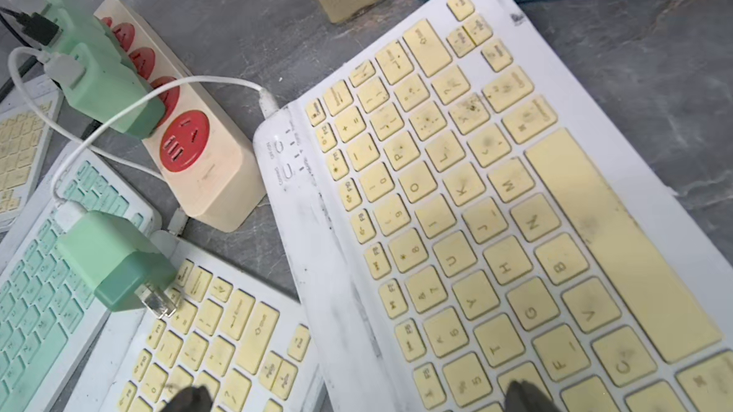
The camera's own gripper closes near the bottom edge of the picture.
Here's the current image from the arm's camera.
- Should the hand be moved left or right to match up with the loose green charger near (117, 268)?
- Left
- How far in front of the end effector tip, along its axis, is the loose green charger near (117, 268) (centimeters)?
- Approximately 9.7 cm
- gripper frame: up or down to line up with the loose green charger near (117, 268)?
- Down
